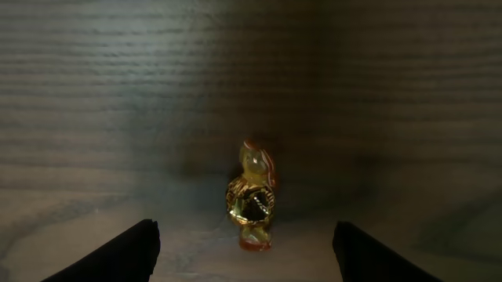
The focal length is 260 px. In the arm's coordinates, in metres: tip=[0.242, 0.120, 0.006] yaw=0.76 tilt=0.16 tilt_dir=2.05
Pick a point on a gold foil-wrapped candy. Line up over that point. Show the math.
Gold foil-wrapped candy: pixel (253, 205)
Spot straight below the gripper: (249, 207)
Gap right in the picture: about 0.001 m
Gap up in the picture: about 0.001 m
Picture right, in the arm's axes = (cos(yaw), sin(yaw)) = (cos(0.76), sin(0.76)) = (0.725, 0.689)
Picture up, in the arm's axes = (-sin(yaw), cos(yaw)) = (-0.689, 0.725)
Move = gap right * picture right + gap up * picture up = 0.001 * (0.725, 0.689) + 0.001 * (-0.689, 0.725) = (0.000, 0.001) m
Target = tip + move = (0.242, 0.120) + (0.000, 0.001) = (0.242, 0.121) m
Distance to move = sqrt(0.000^2 + 0.001^2) = 0.001 m
Lined up to begin with (within 0.02 m)? 0.001 < 0.02, so yes
